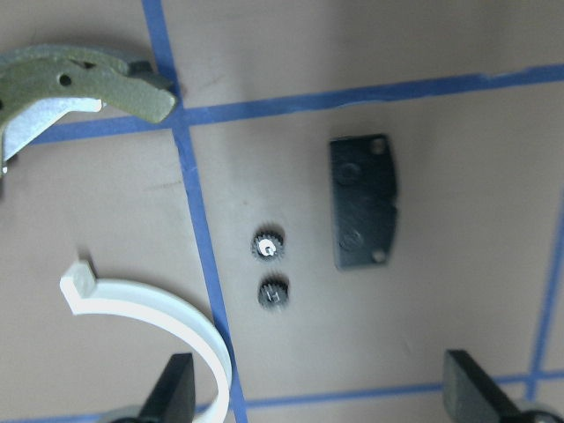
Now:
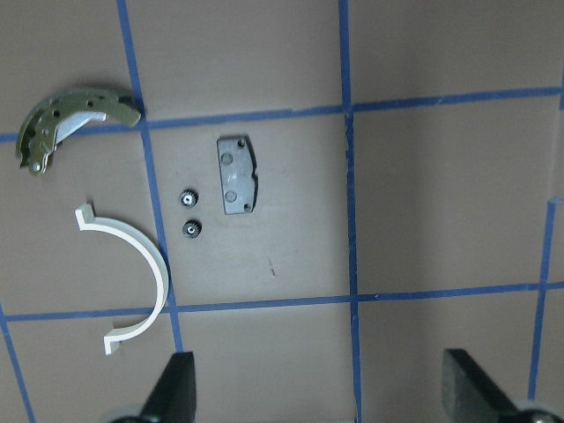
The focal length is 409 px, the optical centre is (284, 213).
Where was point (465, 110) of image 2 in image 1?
out of view
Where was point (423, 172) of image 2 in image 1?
out of view
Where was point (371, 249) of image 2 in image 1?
out of view
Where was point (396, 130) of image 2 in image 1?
out of view
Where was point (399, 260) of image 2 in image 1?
out of view
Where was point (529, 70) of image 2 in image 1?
out of view
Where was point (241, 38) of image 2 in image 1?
out of view
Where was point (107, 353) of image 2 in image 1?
hidden
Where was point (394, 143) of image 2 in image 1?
out of view
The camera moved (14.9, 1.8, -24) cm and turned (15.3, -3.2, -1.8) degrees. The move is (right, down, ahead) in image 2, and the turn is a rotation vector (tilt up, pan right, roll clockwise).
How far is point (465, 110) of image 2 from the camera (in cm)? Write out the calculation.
In image 1: out of view, so can't triangulate
Depth ≈ 45.9 cm
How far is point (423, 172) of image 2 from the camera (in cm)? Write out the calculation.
In image 1: out of view, so can't triangulate
Depth ≈ 47.1 cm
